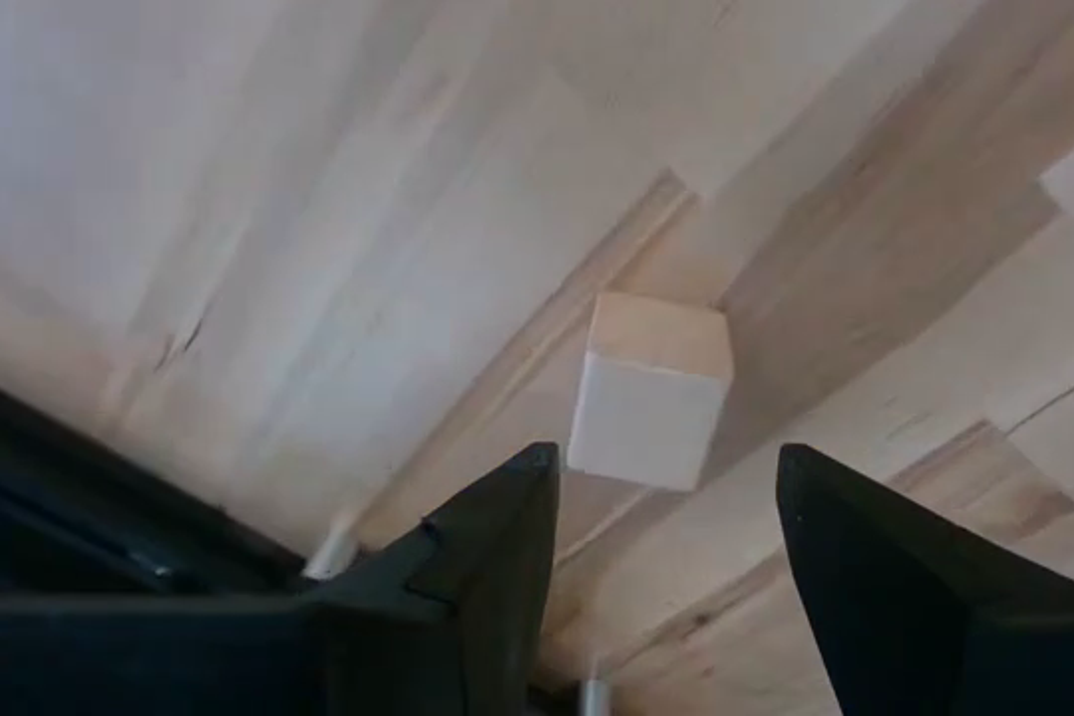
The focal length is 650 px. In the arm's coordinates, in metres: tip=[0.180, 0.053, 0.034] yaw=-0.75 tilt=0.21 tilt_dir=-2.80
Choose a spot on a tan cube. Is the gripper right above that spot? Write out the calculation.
Tan cube: pixel (659, 349)
Going straight down, the gripper lands at: (682, 405)
Gap right in the picture ≈ -0.005 m
Gap up in the picture ≈ 0.009 m
Picture right, in the arm's axes = (cos(yaw), sin(yaw)) = (cos(-0.75), sin(-0.75)) = (0.732, -0.682)
Picture up, in the arm's axes = (-sin(yaw), cos(yaw)) = (0.682, 0.732)
Move = gap right · picture right + gap up · picture up = -0.005 · (0.732, -0.682) + 0.009 · (0.682, 0.732) = (0.002, 0.010) m
Target = tip + move = (0.180, 0.053) + (0.002, 0.010) = (0.182, 0.063) m
Distance to move = √(0.002² + 0.010²) = 0.010 m
Lined up (within 0.02 m)? 0.010 < 0.02, so yes
